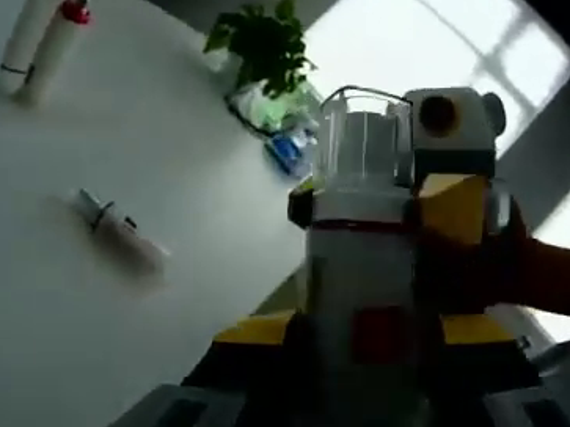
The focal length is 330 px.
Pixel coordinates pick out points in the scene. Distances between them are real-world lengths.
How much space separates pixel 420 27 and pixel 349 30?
553mm

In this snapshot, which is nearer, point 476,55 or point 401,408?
point 401,408

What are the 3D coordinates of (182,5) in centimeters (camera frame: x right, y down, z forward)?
(-105.3, -180.1, 253.1)

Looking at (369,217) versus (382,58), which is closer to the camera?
(369,217)

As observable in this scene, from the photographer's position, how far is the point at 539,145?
1962mm

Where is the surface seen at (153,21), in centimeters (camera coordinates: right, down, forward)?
(-52.0, -64.6, 99.3)

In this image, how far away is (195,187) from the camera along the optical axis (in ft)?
1.721

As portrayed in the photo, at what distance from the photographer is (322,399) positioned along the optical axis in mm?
81

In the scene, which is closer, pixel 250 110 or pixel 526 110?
pixel 250 110

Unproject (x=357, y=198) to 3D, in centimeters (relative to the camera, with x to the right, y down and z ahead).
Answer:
(1.9, -0.4, 8.8)

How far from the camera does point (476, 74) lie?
2.022 meters

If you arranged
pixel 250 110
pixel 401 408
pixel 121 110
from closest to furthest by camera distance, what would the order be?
1. pixel 401 408
2. pixel 121 110
3. pixel 250 110

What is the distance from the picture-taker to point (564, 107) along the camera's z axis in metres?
1.831

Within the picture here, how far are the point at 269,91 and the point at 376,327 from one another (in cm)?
116.6

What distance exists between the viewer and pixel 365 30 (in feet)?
7.217

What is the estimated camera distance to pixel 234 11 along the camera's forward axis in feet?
7.958

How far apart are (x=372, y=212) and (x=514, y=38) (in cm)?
280.1

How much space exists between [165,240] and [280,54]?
84.9 cm

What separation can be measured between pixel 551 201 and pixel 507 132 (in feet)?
2.279

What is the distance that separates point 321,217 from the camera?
9.3 centimetres

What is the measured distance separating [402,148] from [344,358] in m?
0.064

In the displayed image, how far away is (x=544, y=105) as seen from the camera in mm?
1890

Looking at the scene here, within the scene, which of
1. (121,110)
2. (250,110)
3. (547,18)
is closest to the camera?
(121,110)
